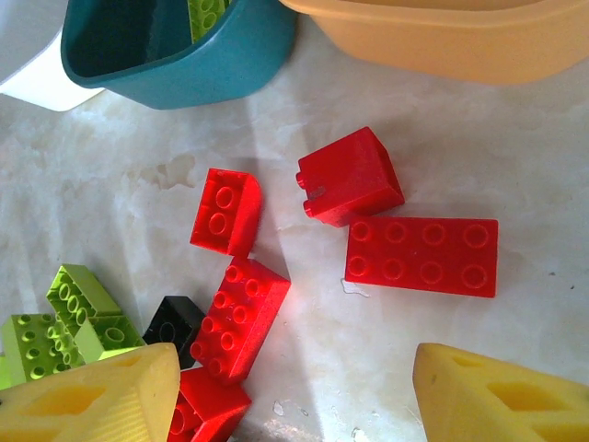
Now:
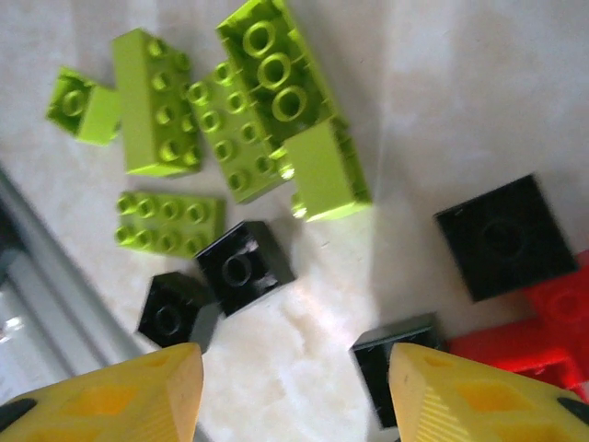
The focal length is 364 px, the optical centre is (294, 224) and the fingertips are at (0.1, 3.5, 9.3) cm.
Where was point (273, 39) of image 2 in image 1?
[69, 289]
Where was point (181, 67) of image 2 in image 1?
[46, 321]
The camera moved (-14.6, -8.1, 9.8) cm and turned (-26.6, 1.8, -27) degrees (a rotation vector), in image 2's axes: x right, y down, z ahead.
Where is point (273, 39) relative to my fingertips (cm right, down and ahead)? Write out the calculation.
Same point in image 1: (69, 289)
Lens distortion: small
With the camera's turn undone = (69, 289) rotated by (26.6, -1.8, 27) degrees = (67, -7)
Shift in x = 67 − 273 = -206 px
Pixels from centre = 67 − 294 = -227 px
Depth = (focal length × move right − pixels from centre × move ahead) ÷ shift = (364 × (-14.6) − (-227) × 9.8) ÷ (-206) = (-5314.4 − (-2224.6)) ÷ (-206) = -3089.8 ÷ (-206) = 15.0 cm
Right of the camera = (x − centre x) × depth ÷ focal length = (273 − 294) × 15.0 ÷ 364 = -0.9 cm
Down from the camera = (y − centre y) × depth ÷ focal length = (39 − 224) × 15.0 ÷ 364 = -7.6 cm
From the fingertips = (right, down, depth) − fingertips = (-0.9, -7.6, 15.0) − (0.1, 3.5, 9.3) = (-1.0, -11.1, 5.7) cm
Between the fingers? no
